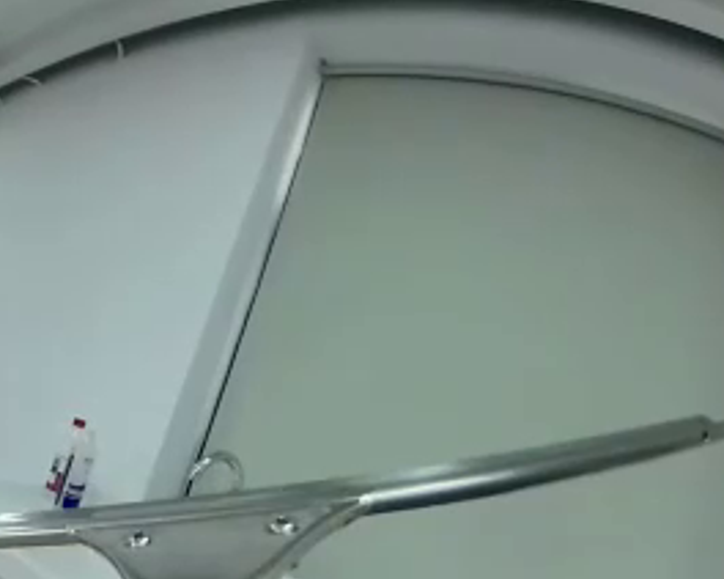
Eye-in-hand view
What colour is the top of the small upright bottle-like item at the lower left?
Red

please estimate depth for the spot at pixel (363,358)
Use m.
1.18

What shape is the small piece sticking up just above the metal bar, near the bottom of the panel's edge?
A curved loop

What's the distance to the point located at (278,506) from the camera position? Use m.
0.10

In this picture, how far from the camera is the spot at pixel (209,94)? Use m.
1.55

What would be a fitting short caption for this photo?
Metal bar before a pale panel

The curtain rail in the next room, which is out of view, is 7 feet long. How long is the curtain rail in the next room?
The curtain rail in the next room is 7 feet long.

